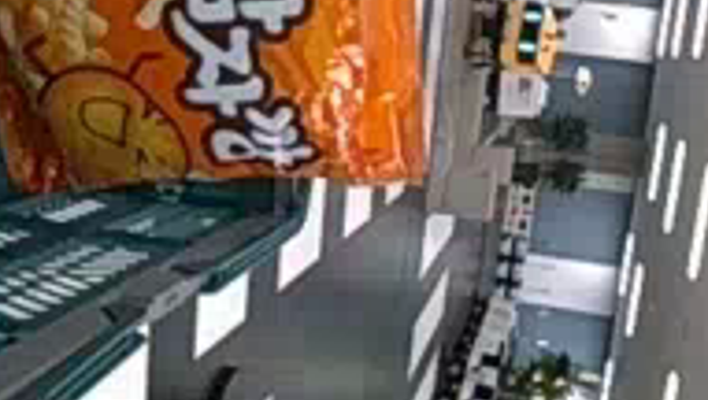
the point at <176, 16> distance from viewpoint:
0.38 m.
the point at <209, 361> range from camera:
2.75 m.
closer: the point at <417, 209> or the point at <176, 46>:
The point at <176, 46>.
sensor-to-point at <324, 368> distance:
4.23 m.
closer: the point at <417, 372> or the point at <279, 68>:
The point at <279, 68>.
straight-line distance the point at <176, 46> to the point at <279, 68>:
0.05 m.
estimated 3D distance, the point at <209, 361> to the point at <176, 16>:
2.48 m.
